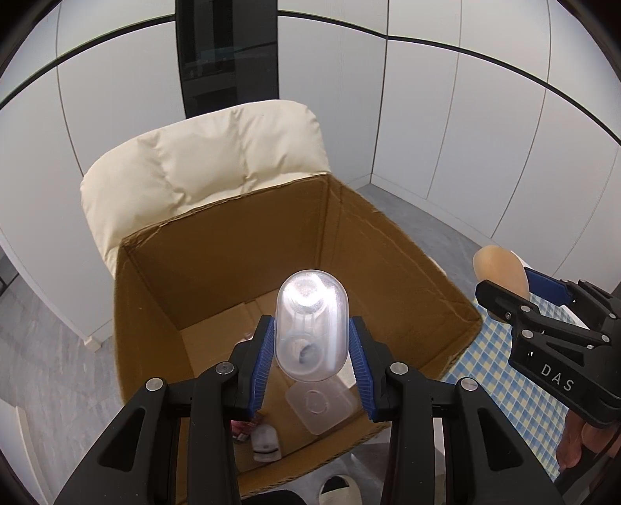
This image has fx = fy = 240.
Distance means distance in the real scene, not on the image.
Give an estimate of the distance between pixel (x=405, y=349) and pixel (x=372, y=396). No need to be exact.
Around 11 inches, point to point.

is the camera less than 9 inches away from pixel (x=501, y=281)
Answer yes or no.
yes

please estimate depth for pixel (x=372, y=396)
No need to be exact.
Estimated at 3 inches.

